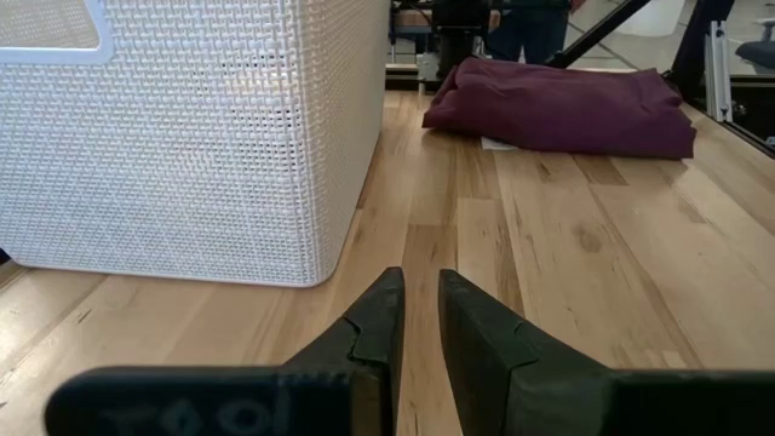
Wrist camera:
Would you say the maroon cloth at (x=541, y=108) is left or right of the gripper? Answer in JSON.
Answer:
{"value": "right"}
Given the gripper's current pointing direction, how far ahead of the fingertips is the maroon cloth? Use inches. Round it. Answer in JSON.
Answer:
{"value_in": 16}
In the tool frame, what's the up-or-down component of the offset to the maroon cloth from the tool axis? Use inches. Round it. Answer in JSON. Use signs: + is down.
Answer:
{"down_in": -1}
